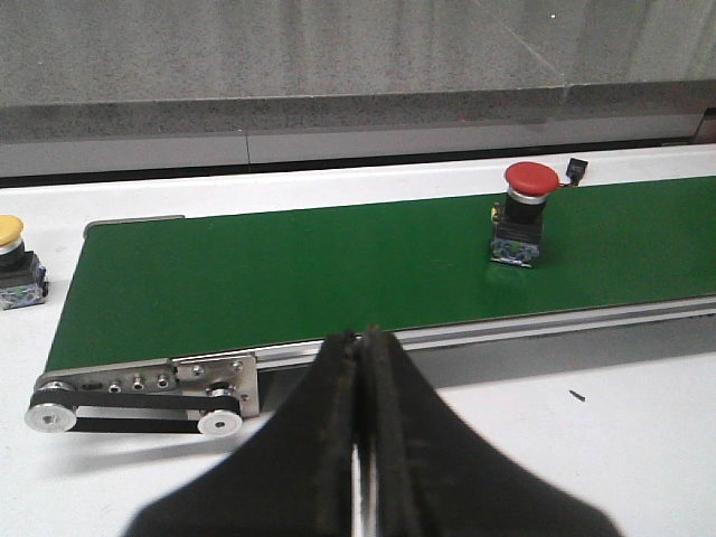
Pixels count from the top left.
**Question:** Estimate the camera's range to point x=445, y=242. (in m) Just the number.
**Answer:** 0.454

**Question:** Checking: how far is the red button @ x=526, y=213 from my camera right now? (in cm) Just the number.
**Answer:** 42.0

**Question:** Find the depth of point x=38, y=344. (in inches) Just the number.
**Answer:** 17.6

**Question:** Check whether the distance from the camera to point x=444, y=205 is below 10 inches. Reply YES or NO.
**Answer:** NO

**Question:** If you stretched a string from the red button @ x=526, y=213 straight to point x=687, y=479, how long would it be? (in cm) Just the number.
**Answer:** 21.2

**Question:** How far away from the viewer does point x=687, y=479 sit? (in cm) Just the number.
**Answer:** 38.0

